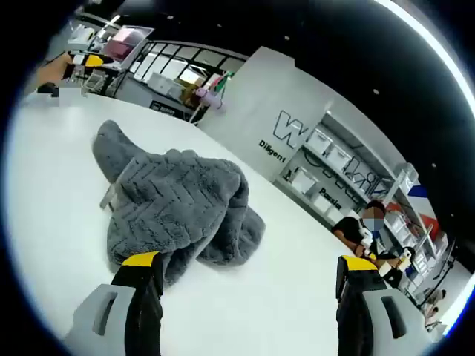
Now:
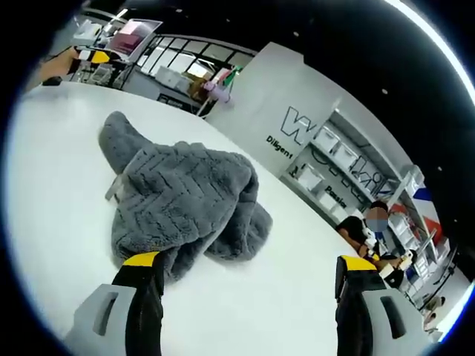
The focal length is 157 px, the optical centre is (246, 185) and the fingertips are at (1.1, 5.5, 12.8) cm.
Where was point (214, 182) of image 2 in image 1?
[204, 189]
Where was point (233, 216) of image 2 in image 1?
[224, 221]
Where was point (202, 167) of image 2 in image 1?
[192, 174]
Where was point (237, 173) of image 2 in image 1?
[227, 180]
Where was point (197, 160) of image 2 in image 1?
[187, 168]
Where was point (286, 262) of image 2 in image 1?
[280, 266]
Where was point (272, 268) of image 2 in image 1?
[266, 272]
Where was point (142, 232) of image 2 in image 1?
[135, 239]
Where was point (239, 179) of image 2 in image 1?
[228, 185]
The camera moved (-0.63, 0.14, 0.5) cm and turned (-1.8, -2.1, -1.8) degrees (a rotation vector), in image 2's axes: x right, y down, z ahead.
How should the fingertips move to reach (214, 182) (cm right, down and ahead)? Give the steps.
Same point in image 1: (204, 189)
Lens distortion: small
Corrected for the turn = (204, 189) rotated by (1.8, 2.1, 1.8) degrees = (210, 183)
Parallax in x = 210 - 214 = -4 px, too small to triangulate
Estimated depth ~ 18.2 cm
Right of the camera = (x - centre x) * depth / focal length = (214 - 246) * 18.2 / 157 = -3.7 cm
Down from the camera = (y - centre y) * depth / focal length = (182 - 185) * 18.2 / 157 = -0.3 cm
From the fingertips = (right, down, depth) - fingertips = (-3.7, -0.3, 18.2) - (1.1, 5.5, 12.8) = (-4.8, -5.8, 5.4) cm
Between the fingers? no
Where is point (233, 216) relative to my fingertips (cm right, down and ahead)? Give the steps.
Same point in image 1: (224, 221)
Lens distortion: small
Corrected for the turn = (224, 221) rotated by (1.8, 2.1, 1.8) degrees = (229, 215)
Parallax in x = 229 - 233 = -4 px, too small to triangulate
Estimated depth ~ 20.5 cm
Right of the camera = (x - centre x) * depth / focal length = (233 - 246) * 20.5 / 157 = -1.7 cm
Down from the camera = (y - centre y) * depth / focal length = (216 - 185) * 20.5 / 157 = 4.0 cm
From the fingertips = (right, down, depth) - fingertips = (-1.7, 4.0, 20.5) - (1.1, 5.5, 12.8) = (-2.8, -1.5, 7.7) cm
Between the fingers? no
